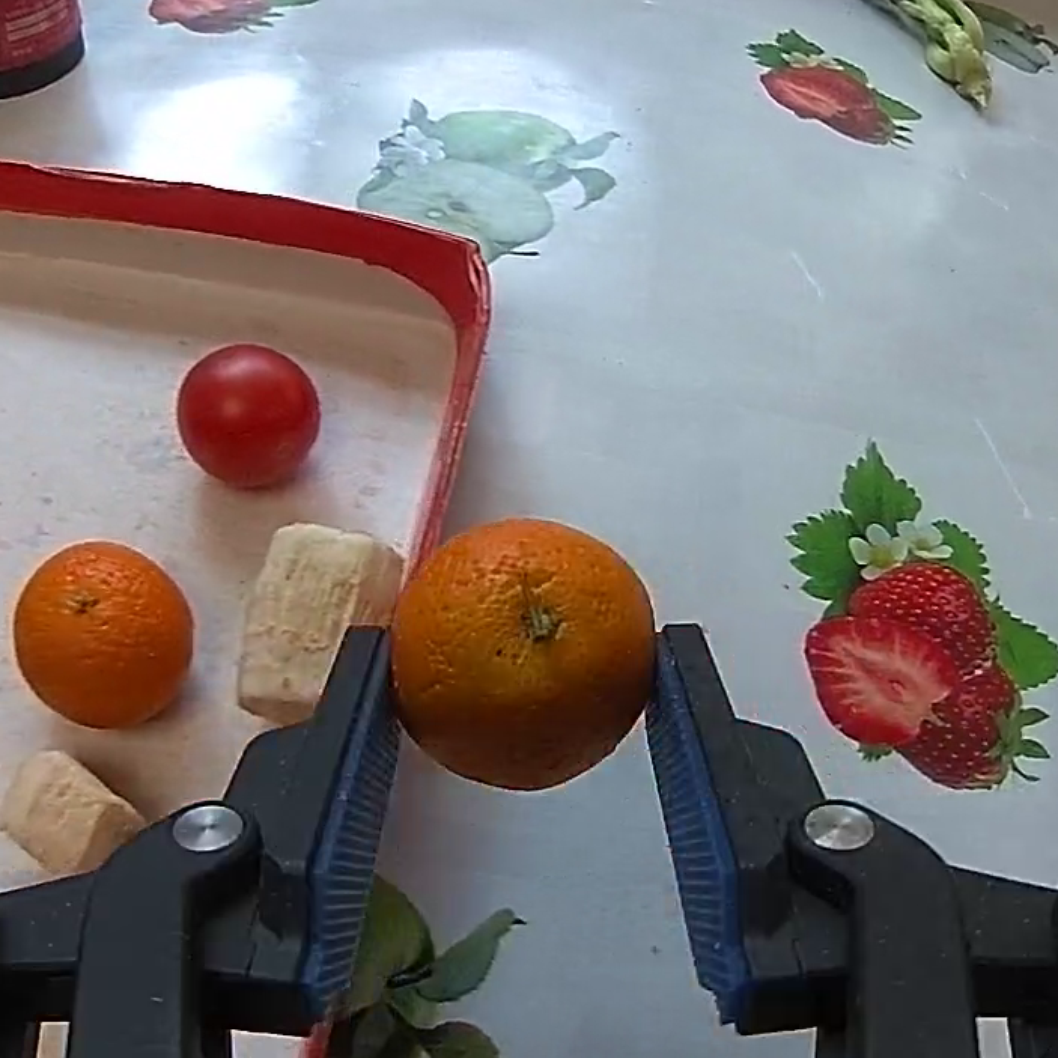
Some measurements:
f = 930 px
1. Suppose the picture is spun 180°: on which side of the tan chunk at 327,583 does the smaller orange at 101,617 land, right or left?
right
2. If a cursor that belongs on the smaller orange at 101,617 sat on the big orange at 519,637 instead, which way would it be off, left or right?
right
3. Considering only the big orange at 519,637 and the tan chunk at 327,583, is the tan chunk at 327,583 in the foreground or the background?
the background
4. When rendering a z-buffer whose values increase with distance from the camera, which has the larger value, the tan chunk at 327,583 or the big orange at 519,637?
the tan chunk
